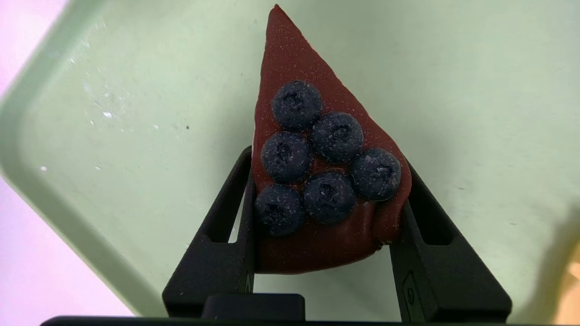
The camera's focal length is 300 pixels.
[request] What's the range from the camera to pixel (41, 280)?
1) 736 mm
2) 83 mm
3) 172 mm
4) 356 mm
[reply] 3
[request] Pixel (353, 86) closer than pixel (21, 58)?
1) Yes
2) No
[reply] 1
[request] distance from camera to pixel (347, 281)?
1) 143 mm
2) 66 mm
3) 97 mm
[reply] 1
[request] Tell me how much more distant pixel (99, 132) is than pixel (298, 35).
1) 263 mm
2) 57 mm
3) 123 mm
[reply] 2
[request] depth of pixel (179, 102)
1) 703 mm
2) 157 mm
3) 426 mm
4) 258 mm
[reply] 2
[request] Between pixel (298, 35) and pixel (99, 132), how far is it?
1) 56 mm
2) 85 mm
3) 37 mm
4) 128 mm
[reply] 4
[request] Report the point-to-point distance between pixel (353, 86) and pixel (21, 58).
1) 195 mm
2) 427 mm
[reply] 1
